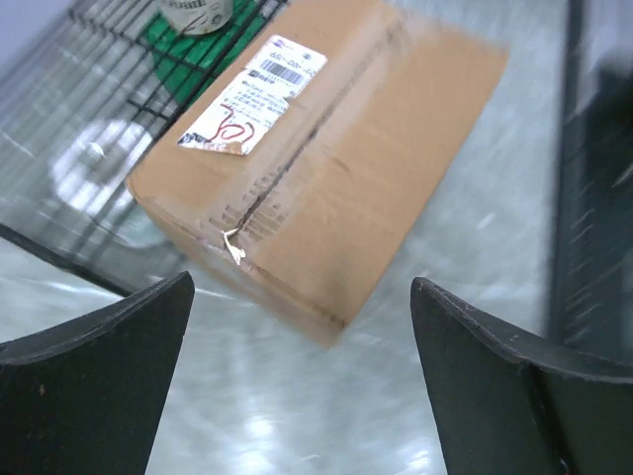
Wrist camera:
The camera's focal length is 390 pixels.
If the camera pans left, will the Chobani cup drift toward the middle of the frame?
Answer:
Yes
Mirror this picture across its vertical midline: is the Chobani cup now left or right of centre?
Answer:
Right
